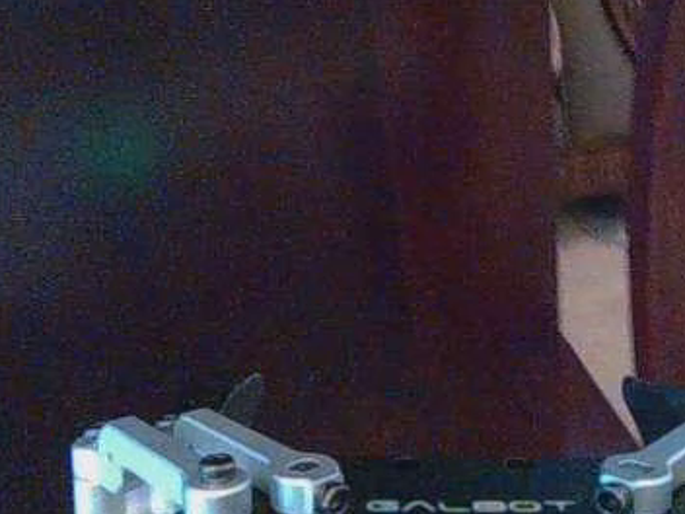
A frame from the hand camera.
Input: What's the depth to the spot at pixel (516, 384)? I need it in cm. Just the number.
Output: 86.8
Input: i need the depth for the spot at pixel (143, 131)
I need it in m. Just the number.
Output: 0.757
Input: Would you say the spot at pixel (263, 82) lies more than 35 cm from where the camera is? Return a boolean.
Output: True
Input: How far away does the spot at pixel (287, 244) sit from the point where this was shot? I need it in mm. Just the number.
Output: 829
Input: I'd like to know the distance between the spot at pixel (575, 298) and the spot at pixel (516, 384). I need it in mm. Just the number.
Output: 295
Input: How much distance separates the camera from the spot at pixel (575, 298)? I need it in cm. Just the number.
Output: 111.1
